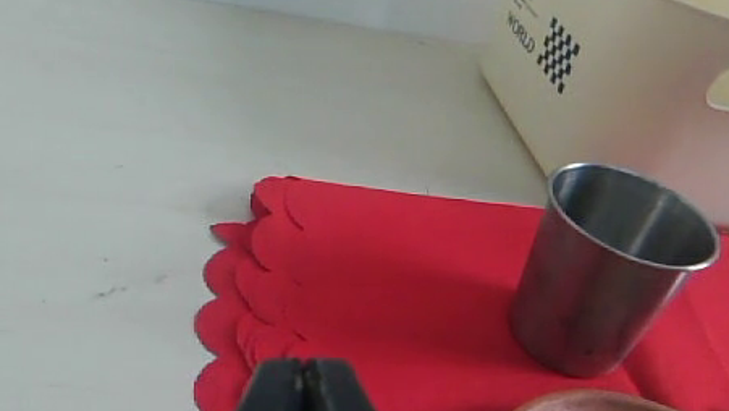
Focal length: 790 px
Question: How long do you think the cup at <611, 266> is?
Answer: roughly 9.6 centimeters

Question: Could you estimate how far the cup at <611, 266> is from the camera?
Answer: roughly 32.9 centimeters

